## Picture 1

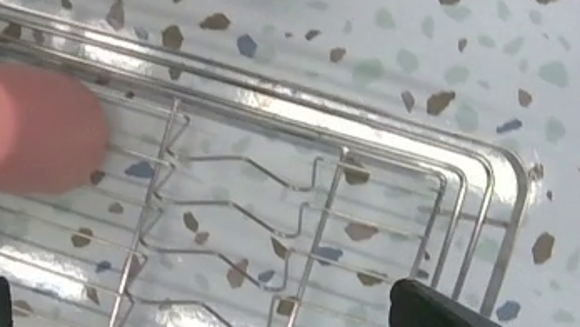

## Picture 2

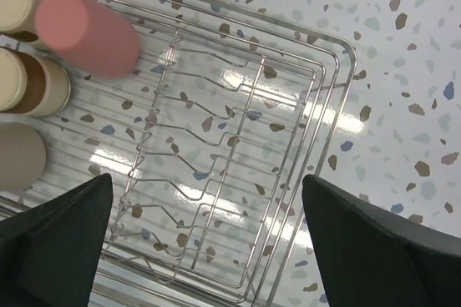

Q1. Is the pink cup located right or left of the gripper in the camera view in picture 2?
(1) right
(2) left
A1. 2

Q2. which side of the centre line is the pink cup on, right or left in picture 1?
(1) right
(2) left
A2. 2

